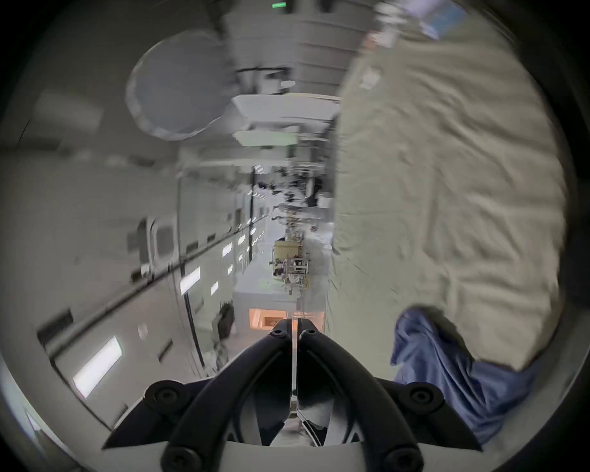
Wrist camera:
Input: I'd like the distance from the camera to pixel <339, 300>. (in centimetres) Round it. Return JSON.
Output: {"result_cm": 91}
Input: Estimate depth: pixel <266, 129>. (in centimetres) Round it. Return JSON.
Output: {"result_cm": 392}
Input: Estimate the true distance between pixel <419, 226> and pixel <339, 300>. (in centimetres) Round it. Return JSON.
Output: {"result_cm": 68}
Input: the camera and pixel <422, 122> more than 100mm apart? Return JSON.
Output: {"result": true}
